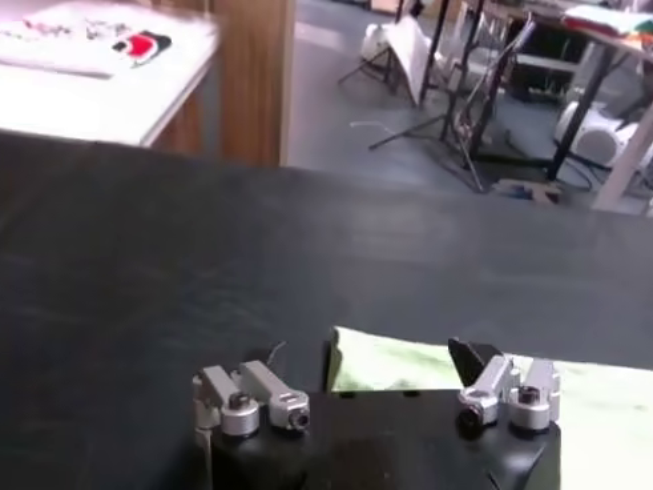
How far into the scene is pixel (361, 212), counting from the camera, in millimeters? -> Somewhere near 378 millimeters.
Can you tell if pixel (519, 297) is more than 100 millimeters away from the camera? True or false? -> true
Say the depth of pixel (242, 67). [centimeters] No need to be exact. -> It's 88 centimeters away.
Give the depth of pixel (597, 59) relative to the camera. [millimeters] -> Approximately 3032 millimeters.
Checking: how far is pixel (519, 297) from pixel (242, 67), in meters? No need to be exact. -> approx 0.75 meters
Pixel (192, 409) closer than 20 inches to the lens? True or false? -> true
